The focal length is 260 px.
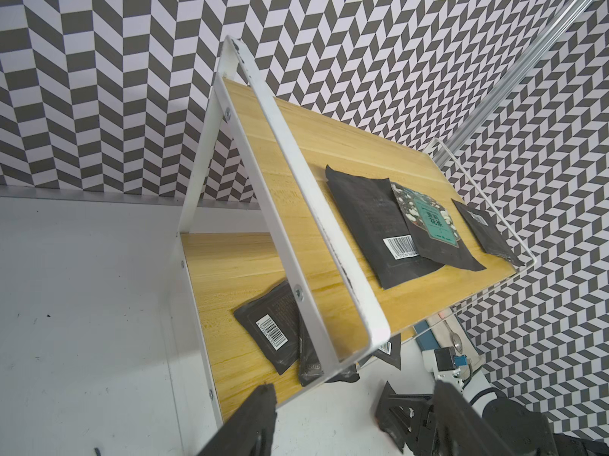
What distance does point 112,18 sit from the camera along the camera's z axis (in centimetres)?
32.4

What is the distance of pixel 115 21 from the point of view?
0.327 metres

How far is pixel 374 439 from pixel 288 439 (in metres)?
0.165

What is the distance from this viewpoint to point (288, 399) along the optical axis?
0.837ft

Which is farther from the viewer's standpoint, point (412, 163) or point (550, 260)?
point (550, 260)

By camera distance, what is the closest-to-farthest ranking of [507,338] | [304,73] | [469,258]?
[469,258] → [304,73] → [507,338]

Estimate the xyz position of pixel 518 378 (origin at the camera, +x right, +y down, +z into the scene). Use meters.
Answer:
(0.603, 0.397, 0.631)

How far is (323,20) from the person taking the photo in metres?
0.395

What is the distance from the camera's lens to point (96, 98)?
0.378m

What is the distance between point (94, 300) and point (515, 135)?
0.948m

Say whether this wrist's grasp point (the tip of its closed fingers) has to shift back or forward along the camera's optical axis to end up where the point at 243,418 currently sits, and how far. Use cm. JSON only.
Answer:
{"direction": "back", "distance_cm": 2.1}

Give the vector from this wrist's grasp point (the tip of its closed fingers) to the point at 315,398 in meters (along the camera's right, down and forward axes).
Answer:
(0.009, 0.221, 0.336)

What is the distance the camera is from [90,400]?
32.3 centimetres

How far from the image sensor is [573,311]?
53.6 cm

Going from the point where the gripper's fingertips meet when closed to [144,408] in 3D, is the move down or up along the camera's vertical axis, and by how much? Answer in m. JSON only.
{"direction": "down", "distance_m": 0.158}

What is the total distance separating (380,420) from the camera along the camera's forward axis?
44.0 cm

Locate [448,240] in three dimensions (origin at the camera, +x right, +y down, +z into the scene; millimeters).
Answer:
(132, 11, 218)

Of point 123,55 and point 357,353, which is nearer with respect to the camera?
point 357,353

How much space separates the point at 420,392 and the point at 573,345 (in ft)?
1.346

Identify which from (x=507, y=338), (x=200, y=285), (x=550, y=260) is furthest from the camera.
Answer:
(x=507, y=338)

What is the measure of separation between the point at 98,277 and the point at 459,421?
1.554ft

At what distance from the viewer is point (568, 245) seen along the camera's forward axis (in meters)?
0.544

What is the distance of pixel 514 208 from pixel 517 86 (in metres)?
0.303

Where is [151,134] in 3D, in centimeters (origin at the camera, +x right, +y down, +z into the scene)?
(-23.4, -13.5, 43.6)

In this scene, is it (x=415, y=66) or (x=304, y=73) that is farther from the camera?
(x=415, y=66)

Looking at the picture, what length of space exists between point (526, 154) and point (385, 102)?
1.357 ft

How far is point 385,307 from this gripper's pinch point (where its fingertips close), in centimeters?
5.9
